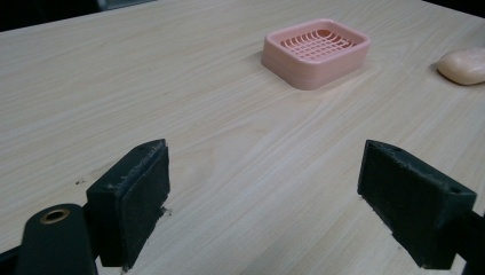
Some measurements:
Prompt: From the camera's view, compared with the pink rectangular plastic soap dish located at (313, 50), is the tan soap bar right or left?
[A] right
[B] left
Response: A

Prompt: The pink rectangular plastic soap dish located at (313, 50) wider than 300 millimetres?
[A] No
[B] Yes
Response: A

